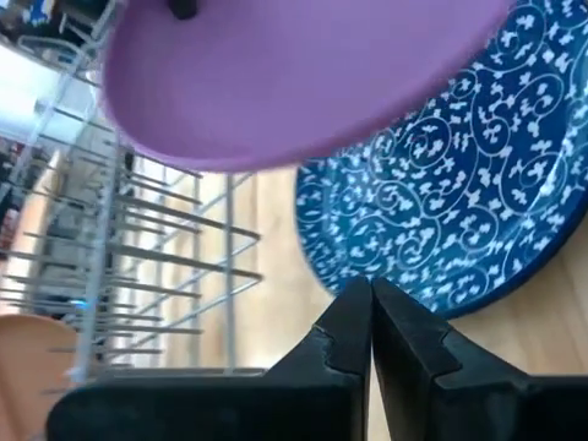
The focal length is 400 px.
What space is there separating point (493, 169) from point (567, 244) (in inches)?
2.13

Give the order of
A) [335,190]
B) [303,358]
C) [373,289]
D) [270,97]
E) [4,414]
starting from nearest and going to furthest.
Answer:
[303,358] → [373,289] → [270,97] → [335,190] → [4,414]

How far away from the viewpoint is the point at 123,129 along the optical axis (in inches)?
7.44

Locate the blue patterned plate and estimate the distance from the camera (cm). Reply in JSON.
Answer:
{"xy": [466, 195], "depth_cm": 21.8}

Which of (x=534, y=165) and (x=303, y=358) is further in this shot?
(x=534, y=165)

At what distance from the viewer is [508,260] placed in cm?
17.4

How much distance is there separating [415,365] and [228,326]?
0.341 m

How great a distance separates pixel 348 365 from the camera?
0.060 m

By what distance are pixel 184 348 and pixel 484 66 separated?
15.86 inches

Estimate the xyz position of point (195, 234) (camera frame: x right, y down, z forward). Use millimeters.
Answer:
(-120, 18, 506)

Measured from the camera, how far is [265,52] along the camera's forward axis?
0.639 ft

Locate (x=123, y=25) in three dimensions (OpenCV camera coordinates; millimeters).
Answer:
(-89, -103, 219)

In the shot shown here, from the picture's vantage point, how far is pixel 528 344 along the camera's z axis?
18.6 cm

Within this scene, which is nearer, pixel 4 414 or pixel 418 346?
pixel 418 346

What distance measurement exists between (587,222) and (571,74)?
73mm

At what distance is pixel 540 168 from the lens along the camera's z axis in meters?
0.184

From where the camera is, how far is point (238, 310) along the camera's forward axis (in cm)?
39.3

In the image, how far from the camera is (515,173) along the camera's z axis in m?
0.197
